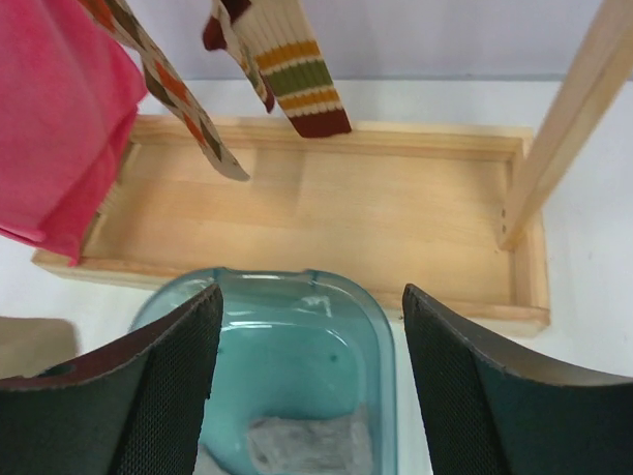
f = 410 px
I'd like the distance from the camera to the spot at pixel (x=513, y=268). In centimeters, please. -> 43.7 centimeters
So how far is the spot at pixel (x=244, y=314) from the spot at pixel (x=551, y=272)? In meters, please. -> 0.341 meters
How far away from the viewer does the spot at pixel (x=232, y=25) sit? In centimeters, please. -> 38.0 centimeters
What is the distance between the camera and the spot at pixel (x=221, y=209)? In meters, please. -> 0.530 meters
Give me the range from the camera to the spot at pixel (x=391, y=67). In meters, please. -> 0.614 meters
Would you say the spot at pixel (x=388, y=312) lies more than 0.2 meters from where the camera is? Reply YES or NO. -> YES
